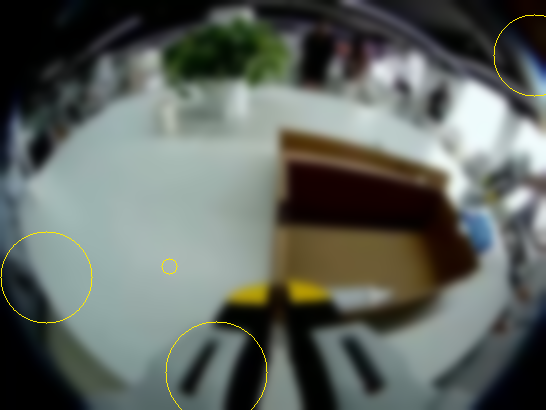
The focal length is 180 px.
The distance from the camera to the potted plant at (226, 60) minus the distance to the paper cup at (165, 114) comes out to -5 centimeters.
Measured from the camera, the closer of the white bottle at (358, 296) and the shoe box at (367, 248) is the white bottle.
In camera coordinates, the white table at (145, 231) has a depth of 21 centimeters.
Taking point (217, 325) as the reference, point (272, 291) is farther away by 4 centimeters.
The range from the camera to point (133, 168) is 30 centimeters.
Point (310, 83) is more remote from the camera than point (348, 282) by 212 centimeters.
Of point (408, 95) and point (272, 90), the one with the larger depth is point (408, 95).
